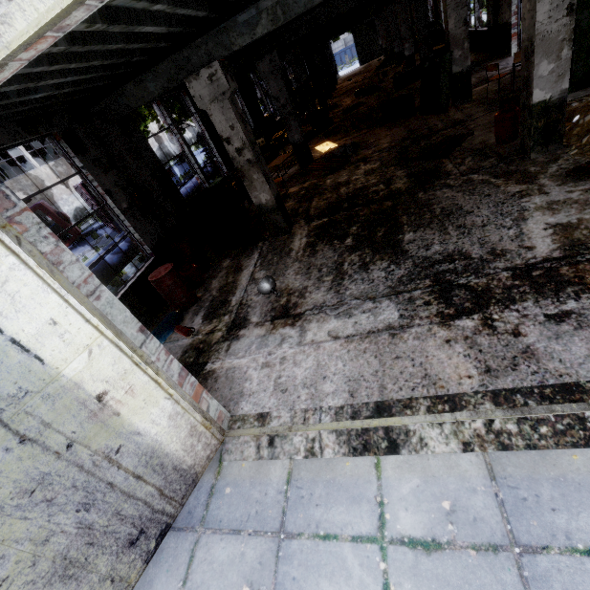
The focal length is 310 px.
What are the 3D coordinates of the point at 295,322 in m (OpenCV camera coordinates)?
(0.00, 0.48, 5.30)

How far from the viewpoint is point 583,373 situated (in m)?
2.94

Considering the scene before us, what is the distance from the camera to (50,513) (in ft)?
8.31

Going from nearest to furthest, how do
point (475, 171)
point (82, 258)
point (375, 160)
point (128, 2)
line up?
point (128, 2) → point (475, 171) → point (375, 160) → point (82, 258)

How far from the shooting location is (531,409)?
287cm

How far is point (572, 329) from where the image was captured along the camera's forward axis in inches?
130

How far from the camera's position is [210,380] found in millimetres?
5041

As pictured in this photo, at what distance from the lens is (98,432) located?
2.81m

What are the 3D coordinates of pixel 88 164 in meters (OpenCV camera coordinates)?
(-4.55, -2.87, 6.79)

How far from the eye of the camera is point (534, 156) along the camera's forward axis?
20.4 feet

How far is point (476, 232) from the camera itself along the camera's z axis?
17.0 feet

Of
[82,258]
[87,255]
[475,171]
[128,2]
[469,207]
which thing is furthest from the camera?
[87,255]

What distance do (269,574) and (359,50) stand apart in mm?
49407

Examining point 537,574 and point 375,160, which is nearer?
point 537,574

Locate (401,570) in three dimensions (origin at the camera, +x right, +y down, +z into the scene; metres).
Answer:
(0.87, 2.25, 2.49)

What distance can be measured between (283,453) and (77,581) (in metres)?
2.10

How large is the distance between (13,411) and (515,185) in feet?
25.5

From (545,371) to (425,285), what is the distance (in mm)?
1947

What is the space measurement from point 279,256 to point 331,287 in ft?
7.27

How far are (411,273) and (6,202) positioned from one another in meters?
4.96

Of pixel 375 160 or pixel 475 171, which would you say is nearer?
pixel 475 171

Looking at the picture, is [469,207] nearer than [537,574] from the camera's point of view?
No

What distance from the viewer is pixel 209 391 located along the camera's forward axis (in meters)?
4.85
